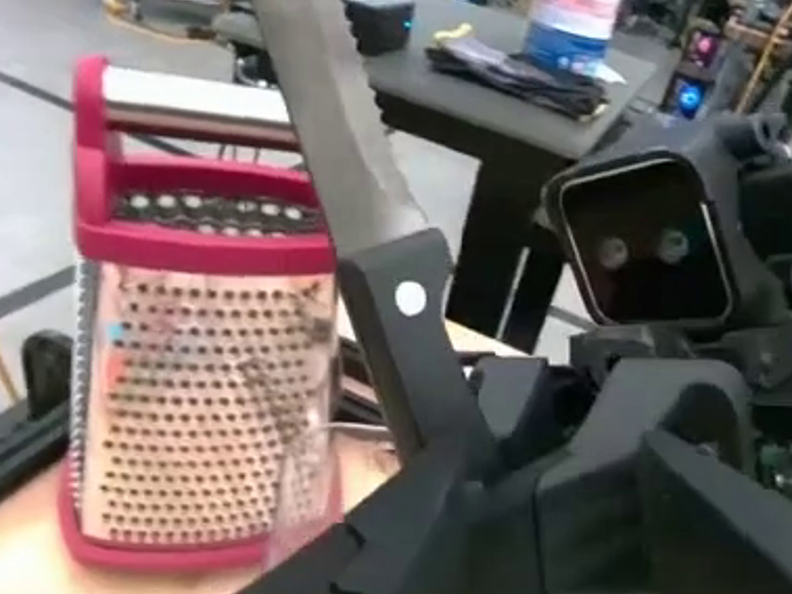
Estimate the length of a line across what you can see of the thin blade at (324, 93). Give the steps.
Real size ≈ 1.4 cm
Opposite edges: (289, 106), (366, 79)
Size in the image = √((366 - 289)² + (106 - 79)²) = 82 px
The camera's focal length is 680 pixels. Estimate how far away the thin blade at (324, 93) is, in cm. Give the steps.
Distance from the camera = focal length × real size / size in the image = 680 × 1.4 / 82 = 11.6 cm
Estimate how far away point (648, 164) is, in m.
0.161
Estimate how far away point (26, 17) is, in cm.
364.5
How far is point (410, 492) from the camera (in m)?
0.083
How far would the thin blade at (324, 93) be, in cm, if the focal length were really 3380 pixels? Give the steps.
Distance from the camera = focal length × real size / size in the image = 3380 × 1.4 / 82 = 57.7 cm
